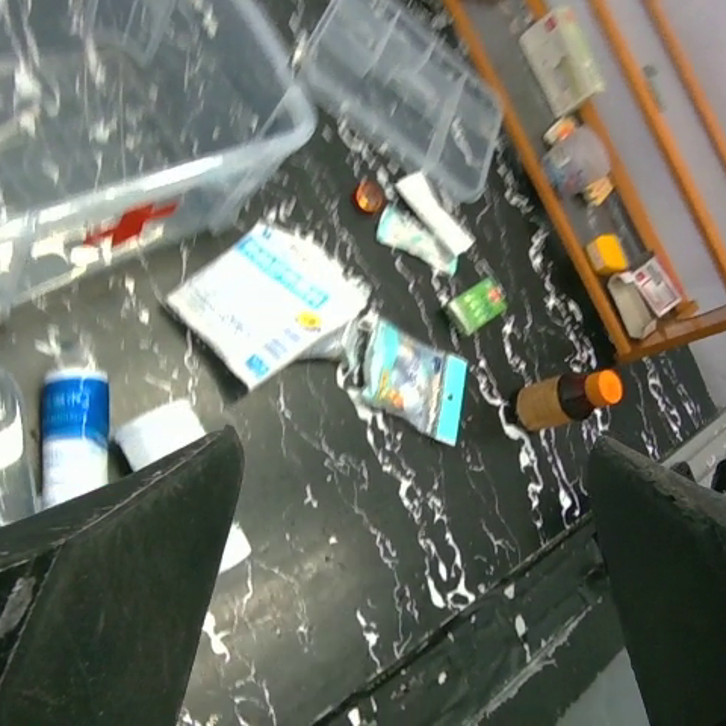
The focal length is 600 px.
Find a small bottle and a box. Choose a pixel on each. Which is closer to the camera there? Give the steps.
Small bottle: pixel (554, 401), depth ≈ 51.6 cm
Box: pixel (554, 44), depth ≈ 71.4 cm
Depths: 51.6 < 71.4
Closer: small bottle
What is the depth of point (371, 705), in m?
0.404
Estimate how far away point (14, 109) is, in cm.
36.6
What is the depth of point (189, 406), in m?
0.382
